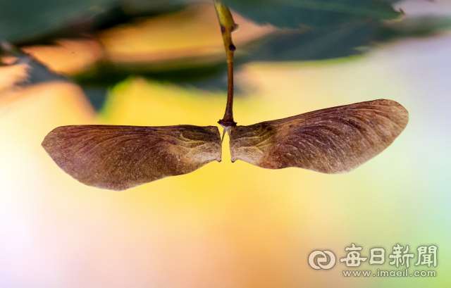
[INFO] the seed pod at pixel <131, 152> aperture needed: 0.008 m
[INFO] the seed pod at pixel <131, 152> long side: 0.023 m
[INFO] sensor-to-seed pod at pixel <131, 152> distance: 0.046 m
